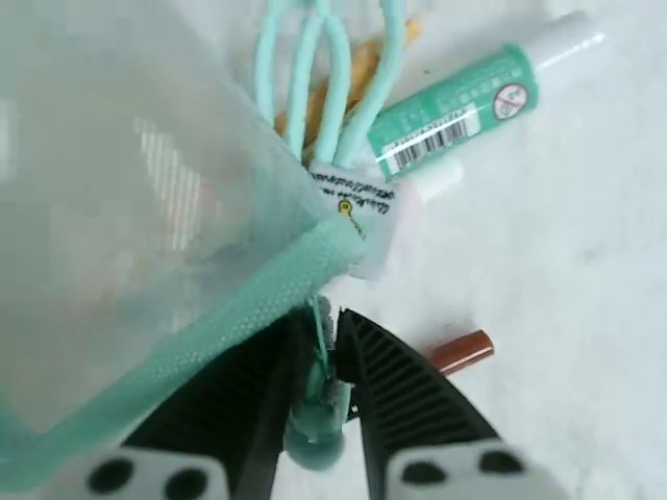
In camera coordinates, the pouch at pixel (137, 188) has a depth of 15.4 cm.
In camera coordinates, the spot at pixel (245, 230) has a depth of 15.2 cm.
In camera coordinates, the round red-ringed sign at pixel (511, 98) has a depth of 15.2 cm.
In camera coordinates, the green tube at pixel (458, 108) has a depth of 15.1 cm.
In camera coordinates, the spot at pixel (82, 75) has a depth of 15.6 cm.
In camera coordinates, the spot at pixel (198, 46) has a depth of 15.8 cm.
